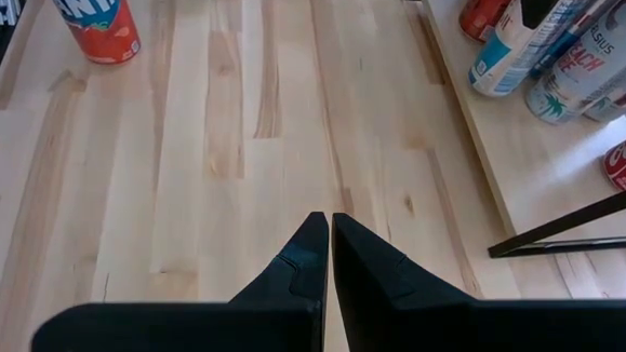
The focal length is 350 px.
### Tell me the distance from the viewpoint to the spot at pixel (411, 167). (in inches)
15.7 in

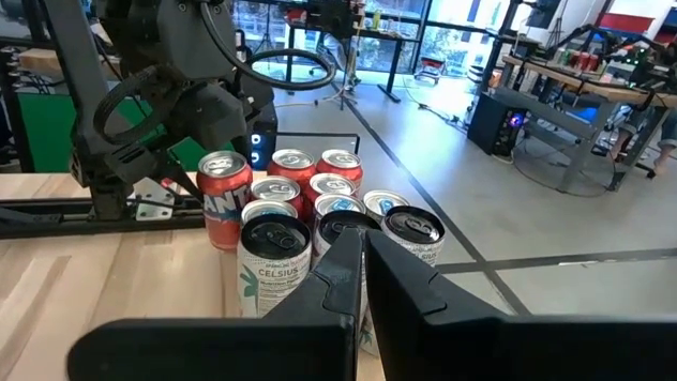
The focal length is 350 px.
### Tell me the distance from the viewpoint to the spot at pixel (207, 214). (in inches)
17.3 in

